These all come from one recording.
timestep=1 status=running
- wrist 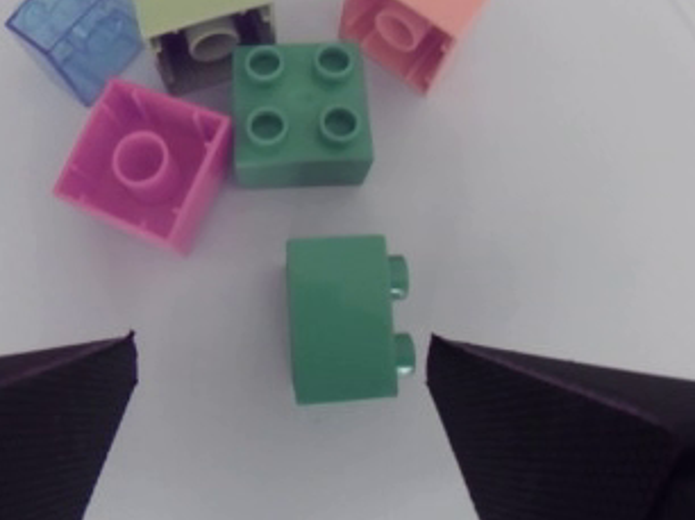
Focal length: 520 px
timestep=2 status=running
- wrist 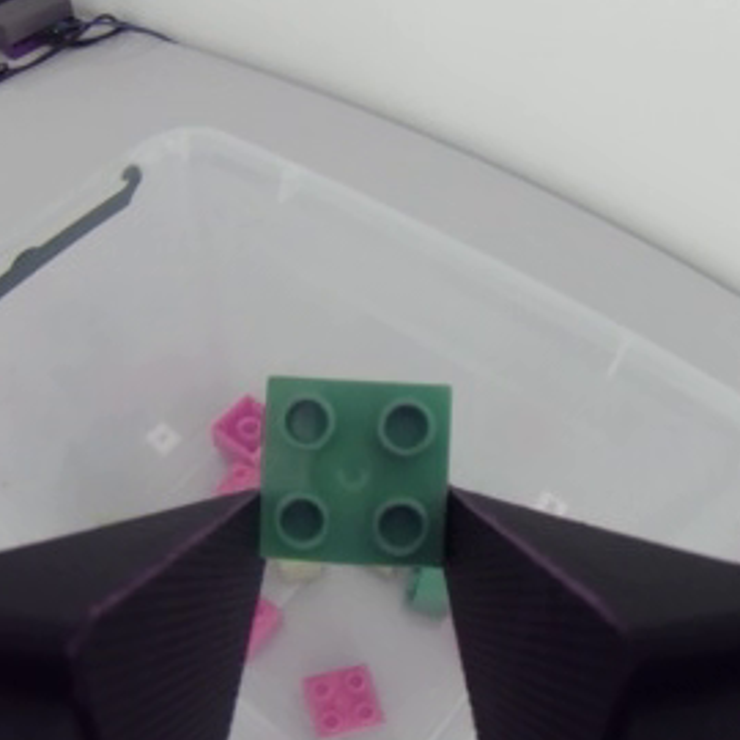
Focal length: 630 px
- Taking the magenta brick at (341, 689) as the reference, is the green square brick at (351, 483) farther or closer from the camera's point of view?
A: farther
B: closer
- B
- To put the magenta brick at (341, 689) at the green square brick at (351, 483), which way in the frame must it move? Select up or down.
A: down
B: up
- B
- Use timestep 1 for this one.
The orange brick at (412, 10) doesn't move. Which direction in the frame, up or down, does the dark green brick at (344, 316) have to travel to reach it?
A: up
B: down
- A
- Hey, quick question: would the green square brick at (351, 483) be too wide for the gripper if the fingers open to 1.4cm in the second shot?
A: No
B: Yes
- B
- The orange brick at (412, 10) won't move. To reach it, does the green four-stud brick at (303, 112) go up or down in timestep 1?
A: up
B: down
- A
